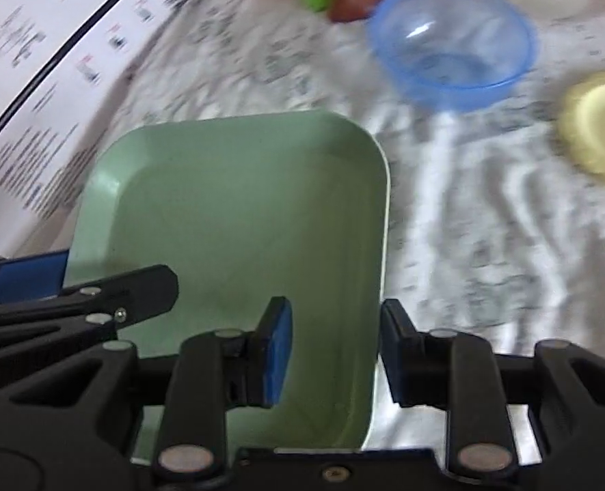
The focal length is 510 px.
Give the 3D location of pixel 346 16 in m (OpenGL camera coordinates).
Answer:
(0.035, 0.184, -0.380)

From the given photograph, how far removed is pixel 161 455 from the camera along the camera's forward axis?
61 mm

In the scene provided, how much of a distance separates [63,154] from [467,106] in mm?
351

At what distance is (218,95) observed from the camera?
386 millimetres

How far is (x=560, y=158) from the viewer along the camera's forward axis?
0.270 meters

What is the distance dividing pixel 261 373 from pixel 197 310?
8.3 cm

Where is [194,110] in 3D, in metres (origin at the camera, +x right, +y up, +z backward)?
(-0.086, 0.105, -0.385)

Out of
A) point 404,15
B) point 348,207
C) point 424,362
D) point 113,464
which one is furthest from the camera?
point 404,15

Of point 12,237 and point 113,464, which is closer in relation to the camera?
point 113,464

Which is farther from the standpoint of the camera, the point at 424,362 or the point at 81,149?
the point at 81,149

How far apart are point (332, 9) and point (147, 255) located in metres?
0.283

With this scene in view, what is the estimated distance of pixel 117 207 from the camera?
207 millimetres

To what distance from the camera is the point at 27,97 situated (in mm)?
413

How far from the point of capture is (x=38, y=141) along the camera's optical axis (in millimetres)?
416

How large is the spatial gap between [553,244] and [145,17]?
0.457m

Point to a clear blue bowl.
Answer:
[454, 39]

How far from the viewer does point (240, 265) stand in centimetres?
18.3

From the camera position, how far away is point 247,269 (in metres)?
0.181
